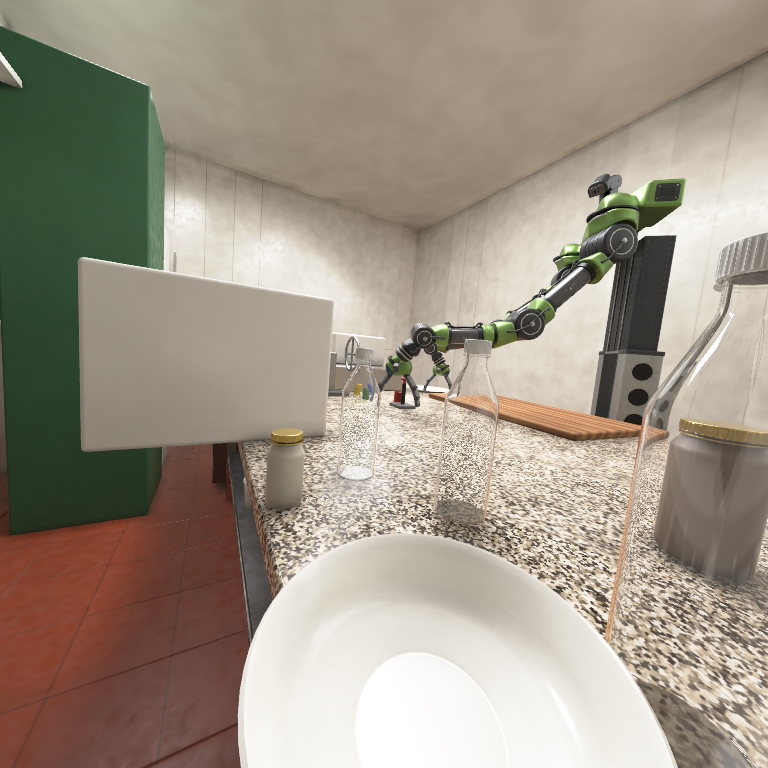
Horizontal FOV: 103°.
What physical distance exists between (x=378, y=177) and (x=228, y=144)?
1.604 metres

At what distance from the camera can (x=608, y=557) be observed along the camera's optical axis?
0.322 metres

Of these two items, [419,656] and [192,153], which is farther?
[192,153]

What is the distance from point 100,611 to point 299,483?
1.476m

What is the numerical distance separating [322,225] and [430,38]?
2525mm

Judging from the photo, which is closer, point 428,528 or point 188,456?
point 428,528

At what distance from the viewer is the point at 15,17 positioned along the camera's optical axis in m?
2.032

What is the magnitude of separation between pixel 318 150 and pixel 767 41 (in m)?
3.266

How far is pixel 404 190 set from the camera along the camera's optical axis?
148.24 inches

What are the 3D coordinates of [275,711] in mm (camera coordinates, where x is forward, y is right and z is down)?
(138, -49, 149)

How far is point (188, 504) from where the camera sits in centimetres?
196.3

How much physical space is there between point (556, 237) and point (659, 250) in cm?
226.3

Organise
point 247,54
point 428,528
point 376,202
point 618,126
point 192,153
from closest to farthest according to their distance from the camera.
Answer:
point 428,528 < point 247,54 < point 618,126 < point 192,153 < point 376,202

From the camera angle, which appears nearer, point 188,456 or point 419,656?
point 419,656

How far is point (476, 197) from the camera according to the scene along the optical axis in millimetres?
3787

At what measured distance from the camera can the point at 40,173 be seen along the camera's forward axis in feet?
4.675

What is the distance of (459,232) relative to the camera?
4.169 meters

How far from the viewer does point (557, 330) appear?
2946mm

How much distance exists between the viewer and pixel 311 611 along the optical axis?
18.7cm

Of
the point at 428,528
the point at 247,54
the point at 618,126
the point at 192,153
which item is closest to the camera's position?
the point at 428,528

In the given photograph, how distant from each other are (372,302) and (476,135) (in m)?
2.417

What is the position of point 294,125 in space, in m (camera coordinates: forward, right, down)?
(2.812, -0.830, -2.396)

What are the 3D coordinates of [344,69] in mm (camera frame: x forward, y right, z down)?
(2209, -288, -2290)
